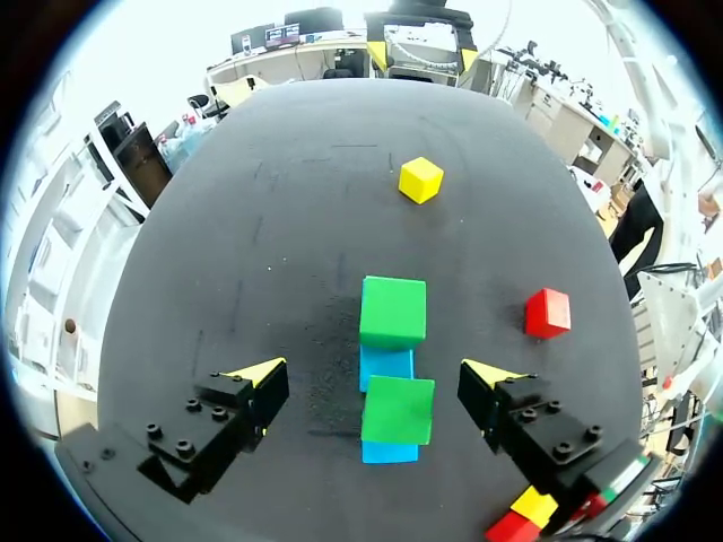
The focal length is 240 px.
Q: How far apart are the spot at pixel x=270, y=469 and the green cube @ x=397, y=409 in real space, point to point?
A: 116 mm
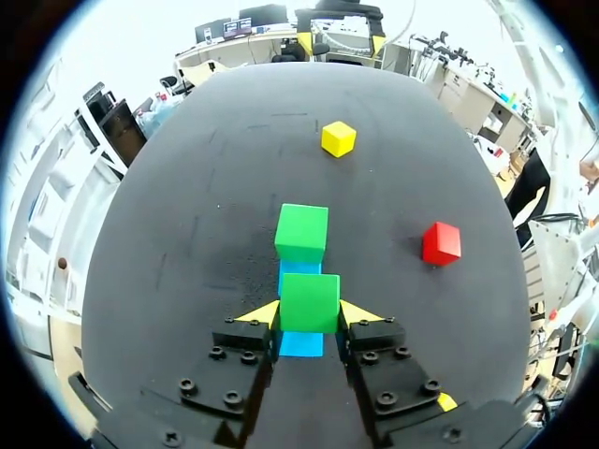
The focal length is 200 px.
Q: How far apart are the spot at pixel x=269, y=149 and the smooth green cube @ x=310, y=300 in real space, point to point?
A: 211 mm
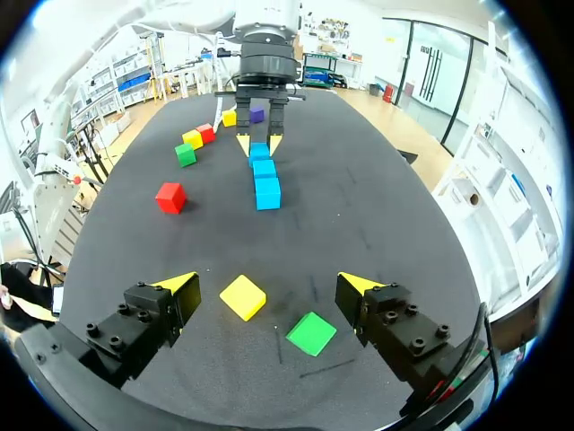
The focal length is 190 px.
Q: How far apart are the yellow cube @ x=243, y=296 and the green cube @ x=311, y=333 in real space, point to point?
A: 66 mm
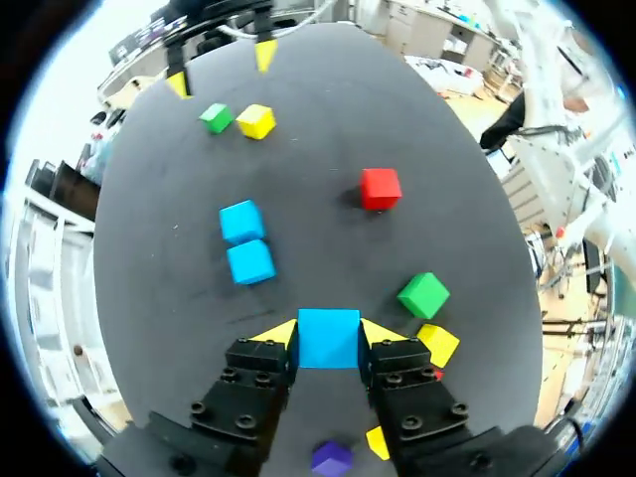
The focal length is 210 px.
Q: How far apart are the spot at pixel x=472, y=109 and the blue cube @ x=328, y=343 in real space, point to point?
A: 2224 mm
